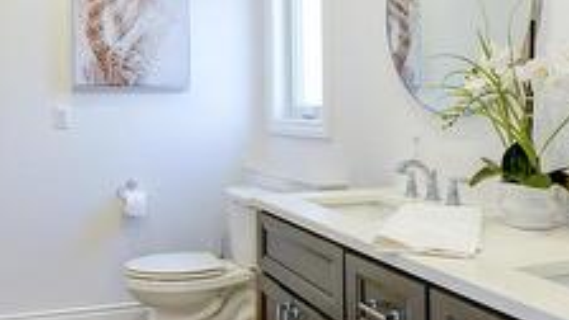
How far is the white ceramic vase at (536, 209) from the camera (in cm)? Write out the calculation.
Opposite edges: (499, 206), (563, 206)
Actual span ≈ 15.3 cm
Apparent span = 563 − 499 = 64 px
Focal length ≈ 620 px
Depth = focal length × actual span ÷ apparent span = 620 × 15.3 ÷ 64 = 148.2 cm
